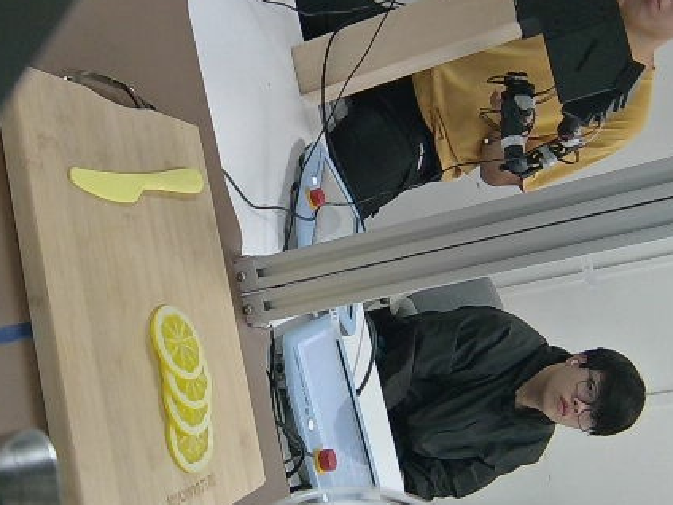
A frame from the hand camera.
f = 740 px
Operator: Is the point at (81, 187) nearer to the camera than the point at (241, 414), or the other way round?
Robot: point at (81, 187)
Operator: Is the point at (193, 46) farther from the camera than the point at (113, 45)? (yes/no)
Robot: yes
Operator: Looking at this photo, would you say the point at (151, 266) is nearer to the camera than the point at (653, 303)? (yes/no)
Robot: yes
Operator: How far from the point at (471, 427) is the point at (113, 45)? Answer in cm.
Robot: 158.5
Operator: How far back from the lens is the point at (471, 427)? Answer in cm.
Robot: 195.5
